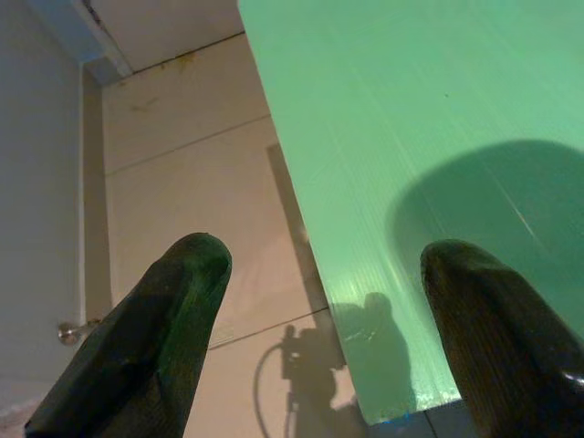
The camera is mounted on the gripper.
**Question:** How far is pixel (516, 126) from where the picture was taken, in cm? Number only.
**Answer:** 24.6

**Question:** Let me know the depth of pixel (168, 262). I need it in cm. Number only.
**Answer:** 8.0

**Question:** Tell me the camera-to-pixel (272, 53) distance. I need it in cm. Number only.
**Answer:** 33.6

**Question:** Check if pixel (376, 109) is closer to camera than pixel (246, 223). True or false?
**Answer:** true

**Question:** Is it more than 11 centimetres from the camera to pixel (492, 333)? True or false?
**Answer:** false

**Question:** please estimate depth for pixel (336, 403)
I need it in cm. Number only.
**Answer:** 64.8

